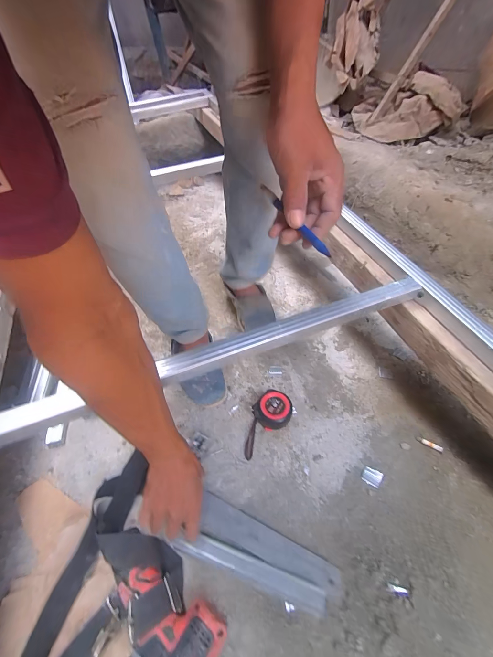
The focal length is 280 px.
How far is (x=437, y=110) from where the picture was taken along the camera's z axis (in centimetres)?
115.7

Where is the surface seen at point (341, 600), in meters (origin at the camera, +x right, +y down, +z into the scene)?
(0.137, 0.390, 0.400)

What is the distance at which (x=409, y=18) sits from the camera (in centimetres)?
135.5

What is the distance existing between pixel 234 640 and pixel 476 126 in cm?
188.5

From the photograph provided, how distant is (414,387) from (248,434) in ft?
1.234

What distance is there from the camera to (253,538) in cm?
43.4

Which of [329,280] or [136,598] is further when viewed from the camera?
[329,280]

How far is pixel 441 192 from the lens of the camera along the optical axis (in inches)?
33.37

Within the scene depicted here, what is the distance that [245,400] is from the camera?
605 millimetres

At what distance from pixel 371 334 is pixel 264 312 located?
0.282 m

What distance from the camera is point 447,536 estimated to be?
1.425 ft

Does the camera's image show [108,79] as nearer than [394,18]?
Yes

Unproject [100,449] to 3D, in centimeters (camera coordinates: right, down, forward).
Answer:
(-28.2, 23.2, 53.6)

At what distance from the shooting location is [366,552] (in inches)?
17.01

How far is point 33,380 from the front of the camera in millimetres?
592

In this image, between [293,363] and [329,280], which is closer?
[293,363]

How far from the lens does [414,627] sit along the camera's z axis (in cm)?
37.9

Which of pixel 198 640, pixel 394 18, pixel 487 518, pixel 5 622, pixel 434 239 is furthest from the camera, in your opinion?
pixel 394 18

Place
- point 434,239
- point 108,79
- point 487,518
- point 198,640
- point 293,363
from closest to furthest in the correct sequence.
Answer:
point 108,79
point 198,640
point 487,518
point 293,363
point 434,239

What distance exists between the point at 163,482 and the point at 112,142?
0.418 meters

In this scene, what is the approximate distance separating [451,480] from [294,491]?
26.9cm

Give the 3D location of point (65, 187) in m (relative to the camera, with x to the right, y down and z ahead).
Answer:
(-0.100, -0.078, 0.154)

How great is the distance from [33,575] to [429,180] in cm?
133.9
